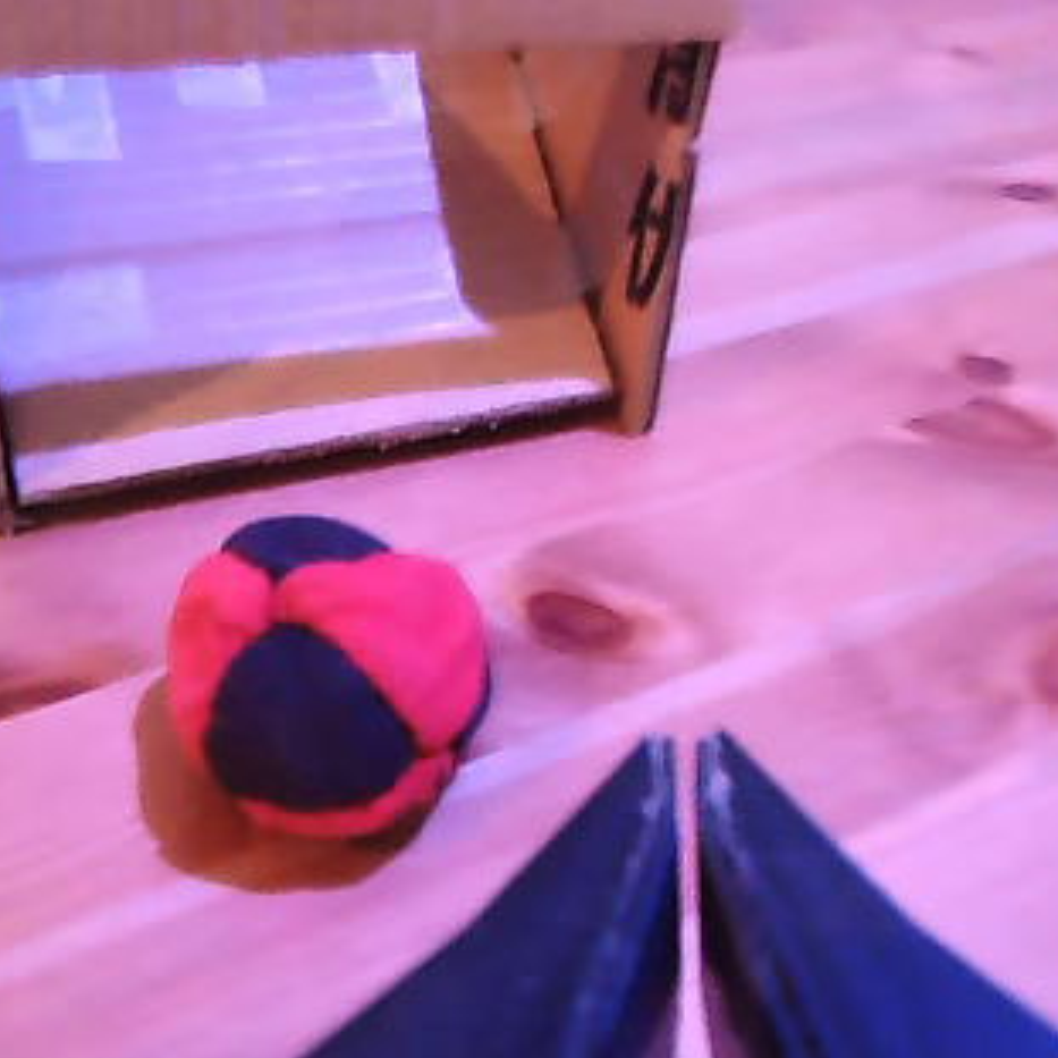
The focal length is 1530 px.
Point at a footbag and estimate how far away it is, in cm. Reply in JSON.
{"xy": [328, 678], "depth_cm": 23.7}
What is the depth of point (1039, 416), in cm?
37.9
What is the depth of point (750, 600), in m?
0.315
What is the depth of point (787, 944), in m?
0.091
